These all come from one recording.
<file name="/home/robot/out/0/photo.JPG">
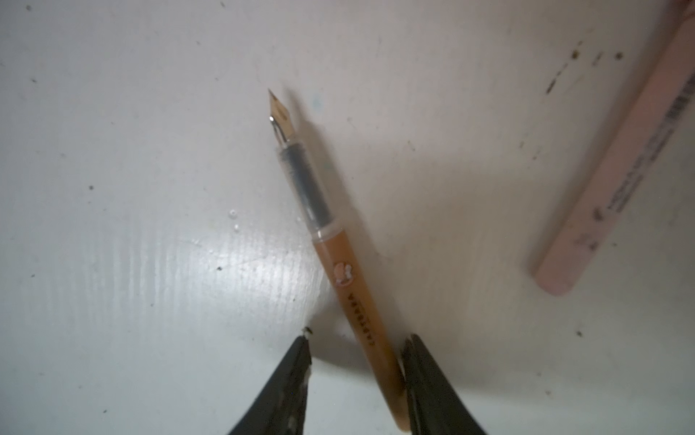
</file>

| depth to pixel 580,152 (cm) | 7.8 |
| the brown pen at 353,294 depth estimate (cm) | 8.4 |
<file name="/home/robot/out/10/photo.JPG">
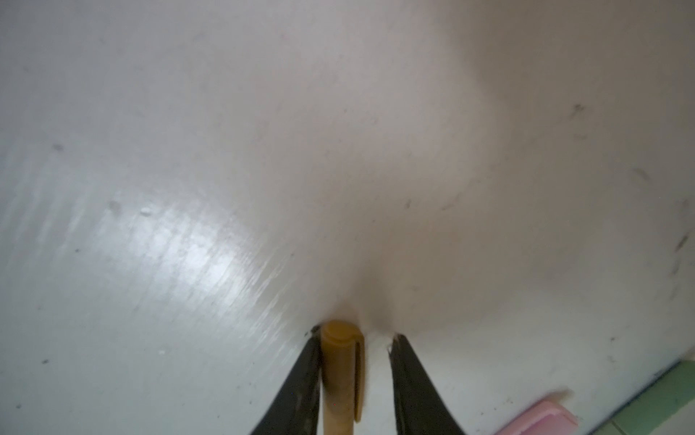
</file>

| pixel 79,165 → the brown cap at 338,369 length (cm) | 9.3 |
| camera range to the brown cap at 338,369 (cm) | 8.7 |
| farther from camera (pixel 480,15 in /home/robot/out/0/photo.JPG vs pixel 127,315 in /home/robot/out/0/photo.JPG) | pixel 127,315 in /home/robot/out/0/photo.JPG |
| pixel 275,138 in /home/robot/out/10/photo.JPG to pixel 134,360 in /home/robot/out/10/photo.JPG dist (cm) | 8.5 |
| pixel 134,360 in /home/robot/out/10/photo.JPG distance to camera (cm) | 8.2 |
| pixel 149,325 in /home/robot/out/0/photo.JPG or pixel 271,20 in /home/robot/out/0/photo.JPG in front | pixel 271,20 in /home/robot/out/0/photo.JPG |
